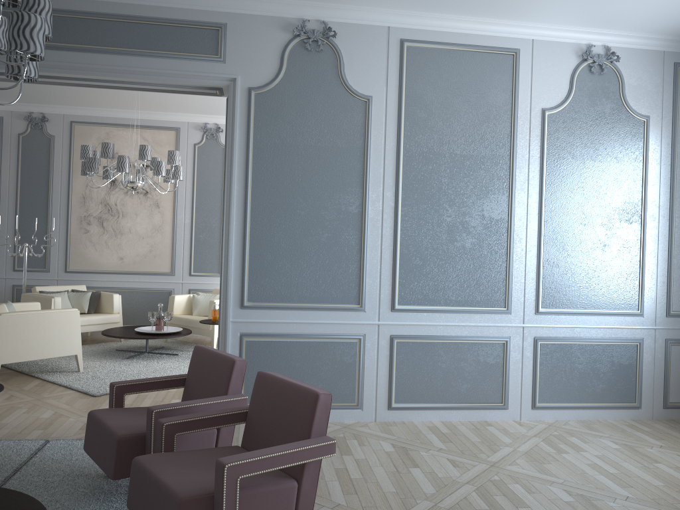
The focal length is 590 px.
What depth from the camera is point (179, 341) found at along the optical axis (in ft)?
22.3

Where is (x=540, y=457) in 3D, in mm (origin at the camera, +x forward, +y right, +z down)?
(3371, 1150, 1217)

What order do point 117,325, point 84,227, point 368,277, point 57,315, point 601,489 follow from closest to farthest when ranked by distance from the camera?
point 601,489, point 368,277, point 57,315, point 117,325, point 84,227

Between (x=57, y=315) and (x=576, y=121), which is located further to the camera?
(x=57, y=315)

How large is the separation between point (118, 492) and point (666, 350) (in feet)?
12.2

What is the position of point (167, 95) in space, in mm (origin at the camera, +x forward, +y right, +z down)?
(6373, -1872, -1617)

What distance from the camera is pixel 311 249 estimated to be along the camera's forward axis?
12.8 feet

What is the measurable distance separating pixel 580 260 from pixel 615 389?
3.14 ft

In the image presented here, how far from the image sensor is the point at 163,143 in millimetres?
7289

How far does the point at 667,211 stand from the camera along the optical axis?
4.25m

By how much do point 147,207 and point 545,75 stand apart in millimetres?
4997

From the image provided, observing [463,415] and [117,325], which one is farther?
[117,325]

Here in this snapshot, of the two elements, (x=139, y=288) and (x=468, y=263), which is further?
(x=139, y=288)

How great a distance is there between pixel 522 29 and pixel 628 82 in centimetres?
87

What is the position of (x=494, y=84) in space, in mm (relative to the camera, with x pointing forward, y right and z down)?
(4070, 1067, -1111)

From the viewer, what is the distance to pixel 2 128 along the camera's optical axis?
23.1 feet

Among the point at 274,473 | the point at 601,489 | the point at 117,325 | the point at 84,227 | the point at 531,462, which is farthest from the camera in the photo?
the point at 84,227

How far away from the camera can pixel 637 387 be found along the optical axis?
4213 mm

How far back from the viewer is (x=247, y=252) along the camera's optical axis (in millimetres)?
3828

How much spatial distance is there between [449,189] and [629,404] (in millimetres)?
2019

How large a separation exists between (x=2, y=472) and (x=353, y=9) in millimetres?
3325

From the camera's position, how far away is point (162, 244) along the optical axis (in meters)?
7.29

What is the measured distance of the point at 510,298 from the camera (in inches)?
160
